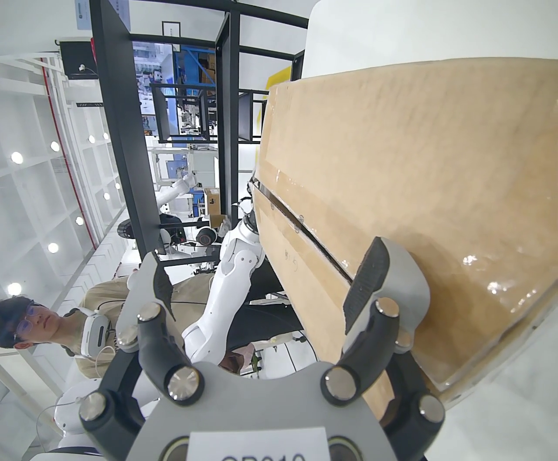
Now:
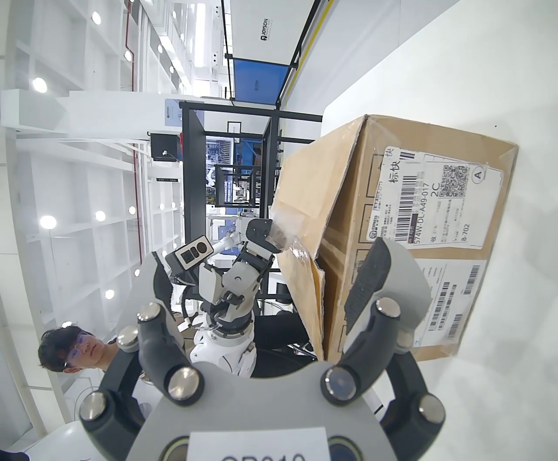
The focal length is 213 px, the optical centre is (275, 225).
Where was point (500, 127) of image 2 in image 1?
out of view
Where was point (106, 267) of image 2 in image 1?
[41, 217]
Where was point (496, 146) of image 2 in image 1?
out of view
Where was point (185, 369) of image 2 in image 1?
on the gripper
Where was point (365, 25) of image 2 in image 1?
out of view
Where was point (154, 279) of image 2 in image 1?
on the gripper
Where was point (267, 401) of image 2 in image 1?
on the gripper
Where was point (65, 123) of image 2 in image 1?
out of view
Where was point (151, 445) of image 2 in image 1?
on the gripper
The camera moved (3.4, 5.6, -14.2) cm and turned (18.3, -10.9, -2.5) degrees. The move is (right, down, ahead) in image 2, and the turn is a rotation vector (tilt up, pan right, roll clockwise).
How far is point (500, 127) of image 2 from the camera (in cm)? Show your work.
In image 1: out of view, so can't triangulate
Depth ~ 18.8 cm
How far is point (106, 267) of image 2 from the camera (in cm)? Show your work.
In image 1: (41, 217)
Lens distortion: too large to triangulate
Depth ~ 425.8 cm
